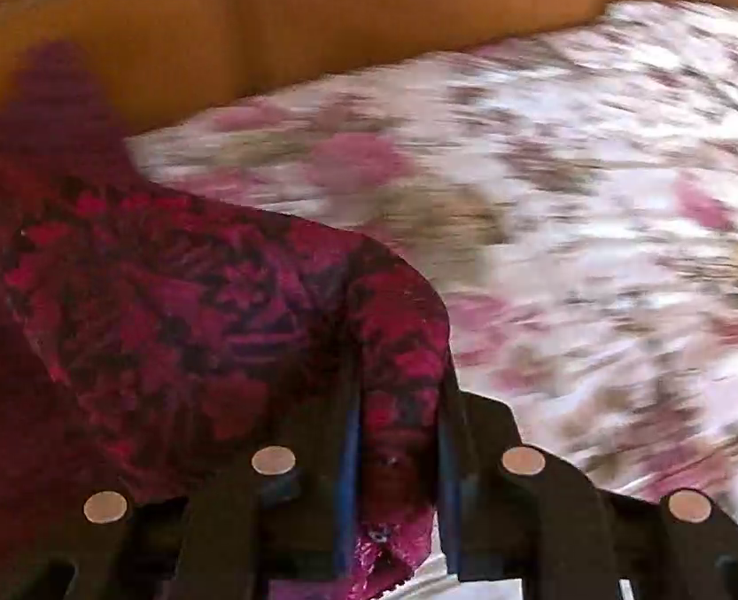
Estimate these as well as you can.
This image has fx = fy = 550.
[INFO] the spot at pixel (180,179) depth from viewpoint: 37 cm
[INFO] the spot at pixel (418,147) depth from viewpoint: 38 cm
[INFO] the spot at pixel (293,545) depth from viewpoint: 7 cm
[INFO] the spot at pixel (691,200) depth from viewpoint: 34 cm
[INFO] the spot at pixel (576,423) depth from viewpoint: 25 cm
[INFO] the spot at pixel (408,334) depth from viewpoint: 11 cm
